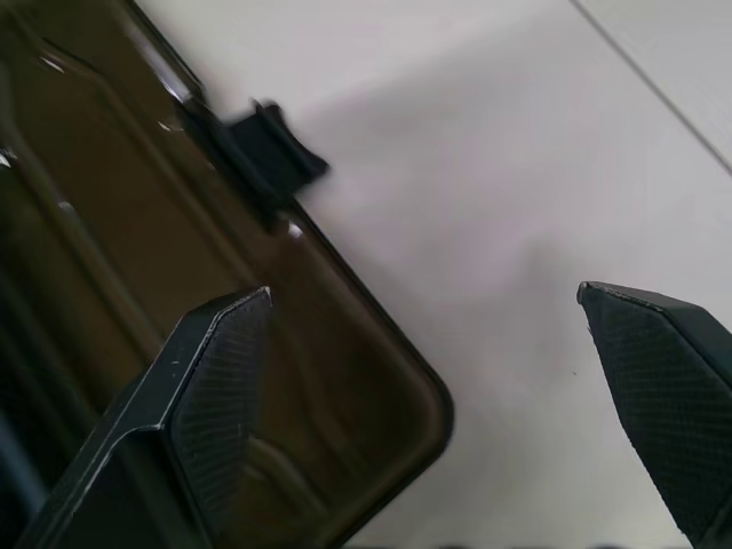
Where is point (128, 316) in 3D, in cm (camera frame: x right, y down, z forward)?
(-6.5, 1.2, 12.5)

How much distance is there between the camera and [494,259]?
0.459 ft

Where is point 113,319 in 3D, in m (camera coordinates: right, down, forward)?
(-0.069, 0.013, 0.125)

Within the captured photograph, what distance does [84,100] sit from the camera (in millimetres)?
143

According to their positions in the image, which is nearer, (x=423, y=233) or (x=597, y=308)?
(x=597, y=308)

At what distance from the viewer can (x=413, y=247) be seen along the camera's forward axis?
0.460 feet

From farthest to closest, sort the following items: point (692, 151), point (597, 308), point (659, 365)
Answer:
point (692, 151) → point (597, 308) → point (659, 365)

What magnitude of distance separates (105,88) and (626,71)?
192mm

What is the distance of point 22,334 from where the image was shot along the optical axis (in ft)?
0.396

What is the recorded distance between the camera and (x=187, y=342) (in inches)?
2.72

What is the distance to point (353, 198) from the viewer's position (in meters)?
0.144

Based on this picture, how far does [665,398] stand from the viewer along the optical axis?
7.3 cm

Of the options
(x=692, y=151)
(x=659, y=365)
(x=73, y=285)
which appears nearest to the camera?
(x=659, y=365)

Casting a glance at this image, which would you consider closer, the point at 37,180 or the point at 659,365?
the point at 659,365

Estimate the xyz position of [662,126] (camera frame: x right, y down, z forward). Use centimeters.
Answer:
(11.6, -5.7, 17.0)

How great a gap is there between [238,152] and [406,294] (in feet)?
0.224

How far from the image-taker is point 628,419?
8.3 centimetres

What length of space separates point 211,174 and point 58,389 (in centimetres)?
7.4

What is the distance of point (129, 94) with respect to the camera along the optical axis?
144 millimetres

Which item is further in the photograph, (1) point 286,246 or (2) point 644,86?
(2) point 644,86

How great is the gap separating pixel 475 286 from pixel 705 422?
0.248ft

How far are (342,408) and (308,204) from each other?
63 millimetres

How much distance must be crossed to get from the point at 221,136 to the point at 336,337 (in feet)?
0.241
